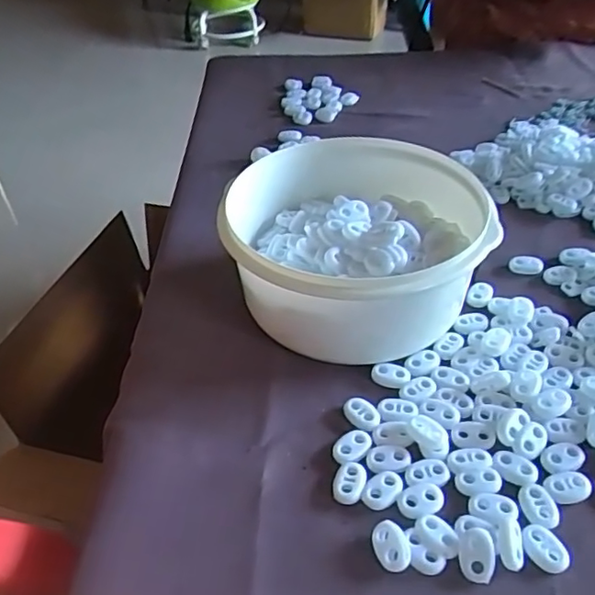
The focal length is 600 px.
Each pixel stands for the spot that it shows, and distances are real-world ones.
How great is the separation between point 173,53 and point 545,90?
6.332 feet

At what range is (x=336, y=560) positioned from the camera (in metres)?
0.274

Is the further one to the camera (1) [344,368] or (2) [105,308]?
(2) [105,308]

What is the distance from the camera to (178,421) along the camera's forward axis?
334 millimetres

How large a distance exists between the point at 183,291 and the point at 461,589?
0.253 m

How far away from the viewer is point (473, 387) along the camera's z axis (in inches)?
13.35

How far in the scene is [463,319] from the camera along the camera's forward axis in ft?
1.236

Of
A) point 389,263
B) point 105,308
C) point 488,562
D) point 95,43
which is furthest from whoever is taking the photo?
point 95,43

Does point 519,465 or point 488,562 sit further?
point 519,465

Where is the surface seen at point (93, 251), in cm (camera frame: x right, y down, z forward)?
(-27.6, -6.3, 80.8)

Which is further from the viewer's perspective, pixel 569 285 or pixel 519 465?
pixel 569 285

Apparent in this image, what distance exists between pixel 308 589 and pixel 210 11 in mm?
2176

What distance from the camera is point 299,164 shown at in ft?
1.372

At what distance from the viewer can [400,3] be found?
1970 mm

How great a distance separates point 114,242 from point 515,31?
1.963 ft

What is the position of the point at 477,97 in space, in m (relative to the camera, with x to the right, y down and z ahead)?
(0.189, -0.210, 0.627)

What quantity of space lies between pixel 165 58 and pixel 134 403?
223.4 centimetres

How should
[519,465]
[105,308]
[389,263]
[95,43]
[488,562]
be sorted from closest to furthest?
[488,562], [519,465], [389,263], [105,308], [95,43]

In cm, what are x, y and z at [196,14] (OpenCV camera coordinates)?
(-36.2, -102.1, 215.2)

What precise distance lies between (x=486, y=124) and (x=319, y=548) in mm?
494

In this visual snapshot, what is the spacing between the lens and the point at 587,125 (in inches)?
22.36

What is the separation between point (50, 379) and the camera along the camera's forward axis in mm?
733

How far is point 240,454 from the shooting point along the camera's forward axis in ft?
1.043
